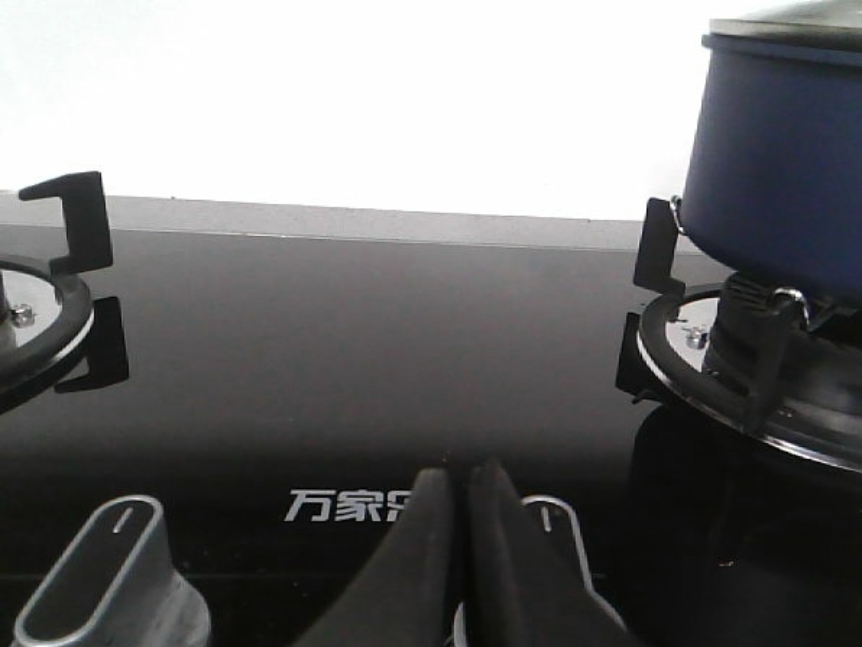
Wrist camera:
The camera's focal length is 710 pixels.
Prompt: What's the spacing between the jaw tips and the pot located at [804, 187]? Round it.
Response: 8 inches.

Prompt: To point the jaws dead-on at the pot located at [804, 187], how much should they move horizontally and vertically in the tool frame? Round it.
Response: Right 5 inches, up 1 inch.

